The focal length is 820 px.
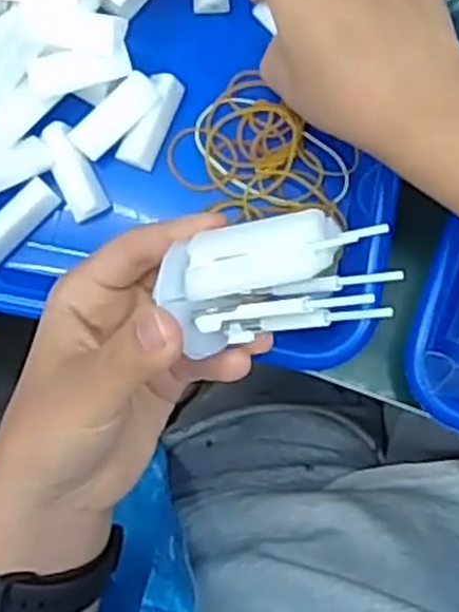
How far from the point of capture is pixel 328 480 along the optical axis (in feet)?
1.740

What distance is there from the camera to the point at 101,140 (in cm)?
38.2

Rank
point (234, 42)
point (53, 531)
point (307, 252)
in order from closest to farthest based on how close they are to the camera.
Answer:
point (307, 252)
point (53, 531)
point (234, 42)

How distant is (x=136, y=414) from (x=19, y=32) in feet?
0.572

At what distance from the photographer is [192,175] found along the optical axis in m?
0.390

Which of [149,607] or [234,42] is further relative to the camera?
[234,42]

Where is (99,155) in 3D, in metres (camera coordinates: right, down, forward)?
(-0.061, -0.072, 0.383)

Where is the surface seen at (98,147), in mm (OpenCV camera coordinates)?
(-62, -76, 382)

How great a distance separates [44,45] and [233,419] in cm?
32.0

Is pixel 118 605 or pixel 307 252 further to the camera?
pixel 118 605

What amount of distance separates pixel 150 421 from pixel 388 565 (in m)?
0.182

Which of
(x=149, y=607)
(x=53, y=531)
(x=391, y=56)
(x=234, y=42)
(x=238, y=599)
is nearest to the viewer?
(x=391, y=56)

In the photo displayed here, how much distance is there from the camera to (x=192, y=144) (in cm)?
39.4

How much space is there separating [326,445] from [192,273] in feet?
1.096

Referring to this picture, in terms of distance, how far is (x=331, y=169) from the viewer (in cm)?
39.1

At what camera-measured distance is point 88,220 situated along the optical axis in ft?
1.292

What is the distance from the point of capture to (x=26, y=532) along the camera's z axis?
1.059 feet

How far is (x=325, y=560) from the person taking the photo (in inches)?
17.42

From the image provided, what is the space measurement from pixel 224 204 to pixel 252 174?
20mm

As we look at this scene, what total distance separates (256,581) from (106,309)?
20.7 centimetres

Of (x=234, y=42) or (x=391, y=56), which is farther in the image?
(x=234, y=42)

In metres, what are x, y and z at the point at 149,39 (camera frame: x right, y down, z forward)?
(-0.040, -0.134, 0.400)

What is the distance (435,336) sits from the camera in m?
0.362
